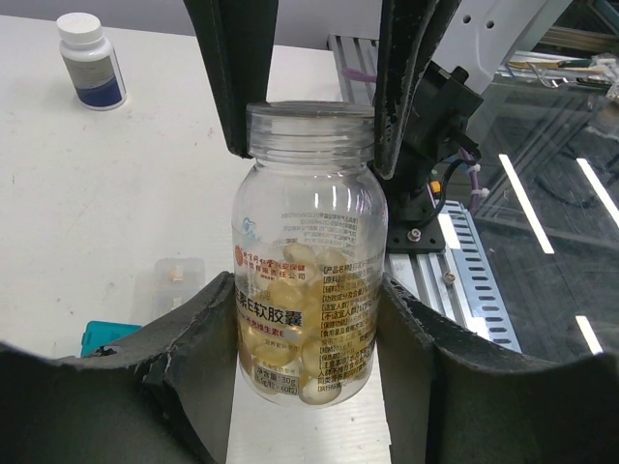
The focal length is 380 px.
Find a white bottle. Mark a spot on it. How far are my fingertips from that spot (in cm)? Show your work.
Where the fingertips would meet: at (310, 281), depth ~ 14.9 cm
White bottle: at (89, 55), depth ~ 38.0 cm
Forward = object depth - fingertip depth = 38.0 - 14.9 = 23.1 cm
Right of the fingertips ~ -22.3 cm
Down from the fingertips ~ -20.1 cm
Distance = sqrt(forward**2 + right**2 + down**2) = sqrt(23.1**2 + (-22.3)**2 + (-20.1)**2) = 37.9 cm
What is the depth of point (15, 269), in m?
0.311
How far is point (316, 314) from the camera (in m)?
0.110
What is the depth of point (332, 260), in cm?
10.6
